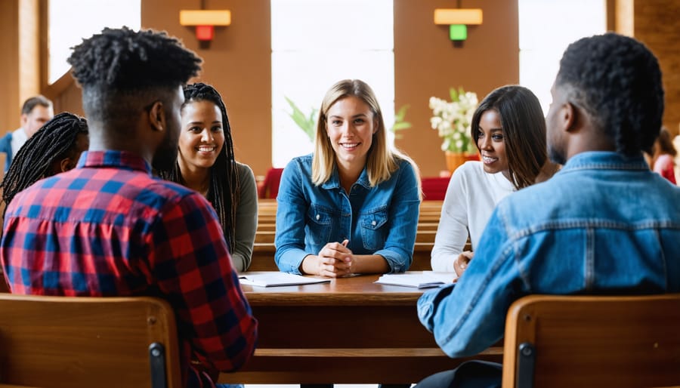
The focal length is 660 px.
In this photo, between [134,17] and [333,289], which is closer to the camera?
[333,289]

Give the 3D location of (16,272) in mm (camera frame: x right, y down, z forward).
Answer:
(-548, 132, 1119)

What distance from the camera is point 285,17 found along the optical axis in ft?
24.8

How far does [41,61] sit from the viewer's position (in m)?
7.77

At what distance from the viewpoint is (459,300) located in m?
1.10

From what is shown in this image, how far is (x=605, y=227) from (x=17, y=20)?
757 cm

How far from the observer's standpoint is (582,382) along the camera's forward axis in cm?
96

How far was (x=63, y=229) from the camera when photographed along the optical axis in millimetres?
1063

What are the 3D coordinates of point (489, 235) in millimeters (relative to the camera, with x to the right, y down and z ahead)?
(239, 67, 1060)

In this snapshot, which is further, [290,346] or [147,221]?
[290,346]

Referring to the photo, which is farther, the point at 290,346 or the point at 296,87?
the point at 296,87

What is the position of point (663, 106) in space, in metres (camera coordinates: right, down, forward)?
(0.53, -0.14, 1.08)

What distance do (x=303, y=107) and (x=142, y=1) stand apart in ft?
7.22

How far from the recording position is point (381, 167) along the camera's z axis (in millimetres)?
2279

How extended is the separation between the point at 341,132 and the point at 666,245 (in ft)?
4.52

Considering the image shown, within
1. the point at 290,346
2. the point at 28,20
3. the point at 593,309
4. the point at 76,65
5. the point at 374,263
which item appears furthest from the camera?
the point at 28,20

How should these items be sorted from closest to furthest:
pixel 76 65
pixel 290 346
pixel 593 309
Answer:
pixel 593 309 → pixel 76 65 → pixel 290 346

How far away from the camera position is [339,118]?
2307 millimetres

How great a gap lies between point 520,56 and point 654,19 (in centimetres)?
142

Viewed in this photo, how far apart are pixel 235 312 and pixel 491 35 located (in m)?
7.00

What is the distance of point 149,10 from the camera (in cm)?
754

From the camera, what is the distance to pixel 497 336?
3.66 ft

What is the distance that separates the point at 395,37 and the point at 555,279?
266 inches
